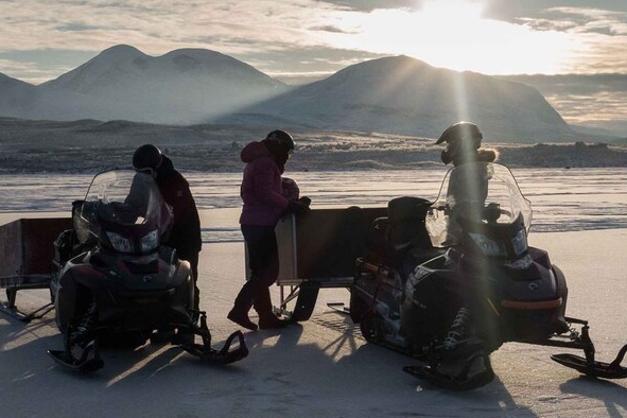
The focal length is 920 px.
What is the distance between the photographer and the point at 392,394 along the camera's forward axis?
20.5 feet

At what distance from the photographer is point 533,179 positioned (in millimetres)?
41500

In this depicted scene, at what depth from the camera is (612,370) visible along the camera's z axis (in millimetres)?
6387

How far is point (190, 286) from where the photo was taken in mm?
7141

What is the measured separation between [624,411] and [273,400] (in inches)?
86.5

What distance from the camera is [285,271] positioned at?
880cm

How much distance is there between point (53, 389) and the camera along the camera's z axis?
6.34 meters

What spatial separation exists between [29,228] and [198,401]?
3.84m

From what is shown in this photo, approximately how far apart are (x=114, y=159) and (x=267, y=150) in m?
52.1

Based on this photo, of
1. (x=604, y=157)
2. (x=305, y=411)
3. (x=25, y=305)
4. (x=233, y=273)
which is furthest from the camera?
(x=604, y=157)

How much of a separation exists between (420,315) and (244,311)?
7.30ft

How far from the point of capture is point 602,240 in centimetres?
1586

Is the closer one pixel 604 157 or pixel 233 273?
pixel 233 273

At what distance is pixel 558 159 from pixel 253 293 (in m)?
63.3

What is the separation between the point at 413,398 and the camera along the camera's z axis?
6123 millimetres

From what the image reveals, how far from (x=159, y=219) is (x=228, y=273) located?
4960 millimetres

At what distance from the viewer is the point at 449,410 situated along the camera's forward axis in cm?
584

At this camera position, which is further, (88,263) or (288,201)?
(288,201)

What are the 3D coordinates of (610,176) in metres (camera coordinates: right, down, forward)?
(14.09, -1.54, 44.16)

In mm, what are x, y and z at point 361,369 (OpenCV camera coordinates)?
(362, 1219, 7046)

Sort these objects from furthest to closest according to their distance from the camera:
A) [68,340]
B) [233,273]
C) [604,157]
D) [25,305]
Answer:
[604,157] → [233,273] → [25,305] → [68,340]

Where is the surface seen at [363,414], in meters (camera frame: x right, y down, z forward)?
(0.31, 1.26, 5.72)

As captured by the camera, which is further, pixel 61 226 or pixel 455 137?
pixel 61 226
